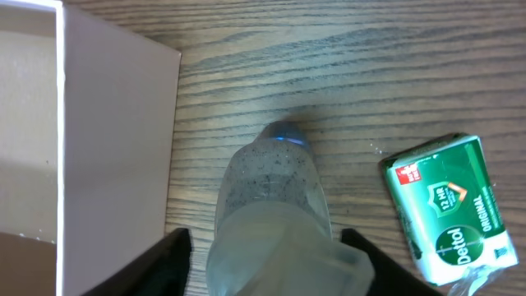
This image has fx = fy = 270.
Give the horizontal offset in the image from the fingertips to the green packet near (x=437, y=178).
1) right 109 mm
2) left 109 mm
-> 1
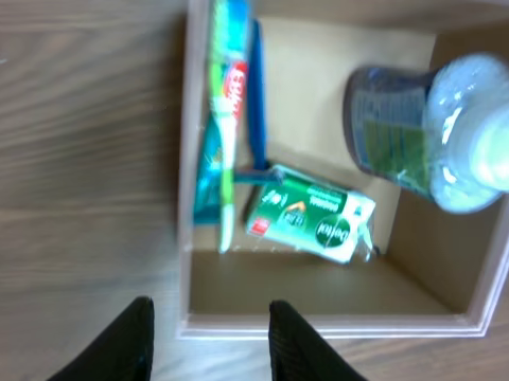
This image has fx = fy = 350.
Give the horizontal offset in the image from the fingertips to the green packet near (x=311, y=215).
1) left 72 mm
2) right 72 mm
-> 2
